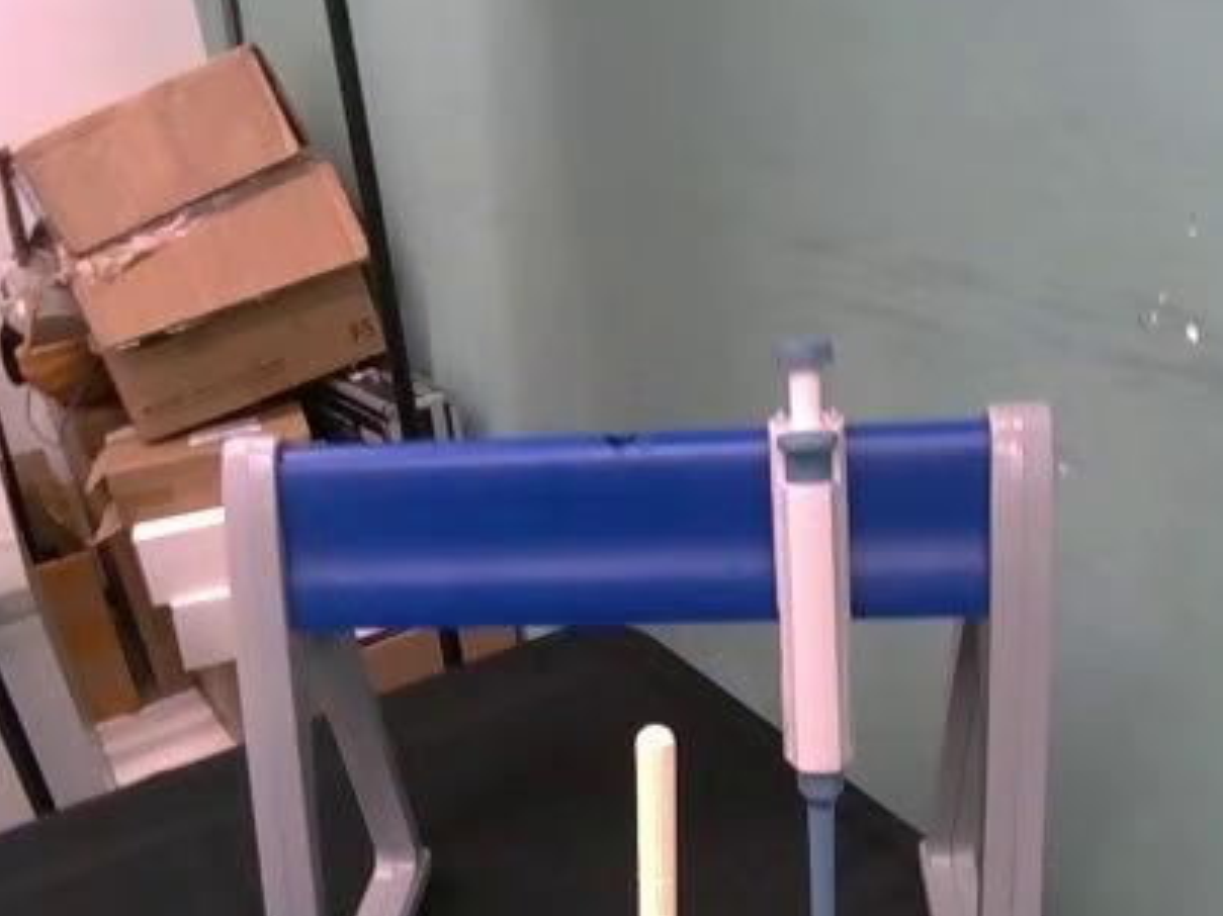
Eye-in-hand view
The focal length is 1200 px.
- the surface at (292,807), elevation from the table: 14.1 cm
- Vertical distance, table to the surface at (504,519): 24.4 cm
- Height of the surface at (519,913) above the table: 0.0 cm
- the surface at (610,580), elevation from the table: 22.1 cm
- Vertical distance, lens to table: 41.9 cm
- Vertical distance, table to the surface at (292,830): 13.2 cm
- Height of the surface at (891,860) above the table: 0.0 cm
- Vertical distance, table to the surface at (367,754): 9.3 cm
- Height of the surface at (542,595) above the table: 21.6 cm
